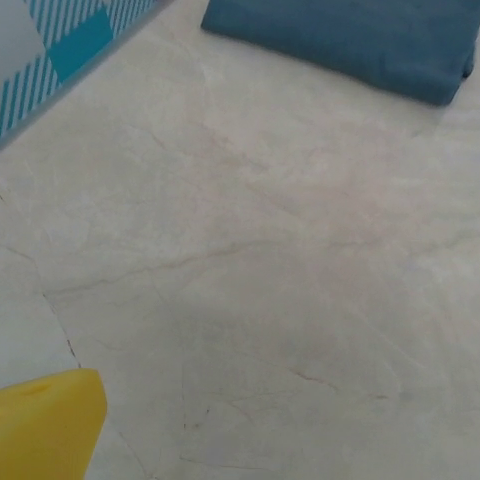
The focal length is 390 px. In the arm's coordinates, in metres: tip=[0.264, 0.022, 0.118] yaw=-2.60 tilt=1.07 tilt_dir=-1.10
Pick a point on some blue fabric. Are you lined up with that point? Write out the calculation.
Blue fabric: at (408, 47)
Going straight down, the gripper lands at: (272, 449)
Gap right in the picture: about 0.104 m
Gap up in the picture: about 0.297 m
Picture right, in the arm's axes = (cos(yaw), sin(yaw)) = (cos(-2.60), sin(-2.60)) = (-0.857, -0.516)
Picture up, in the arm's axes = (-sin(yaw), cos(yaw)) = (0.516, -0.857)
Move = gap right * picture right + gap up * picture up = 0.104 * (-0.857, -0.516) + 0.297 * (0.516, -0.857) = (0.064, -0.308) m
New position = tip + move = (0.264, 0.022) + (0.064, -0.308) = (0.328, -0.286) m
Length of the move = sqrt(0.064^2 + (-0.308)^2) = 0.315 m
Lined up (within 0.02 m)? 0.315 >= 0.02, so no
